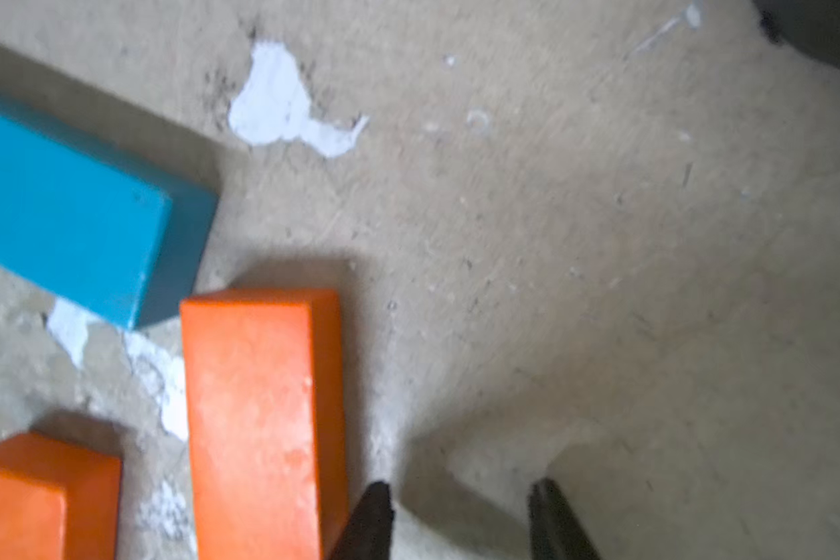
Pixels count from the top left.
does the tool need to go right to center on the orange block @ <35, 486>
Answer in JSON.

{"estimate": false}

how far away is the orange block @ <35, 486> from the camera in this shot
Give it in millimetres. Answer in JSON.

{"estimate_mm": 100}

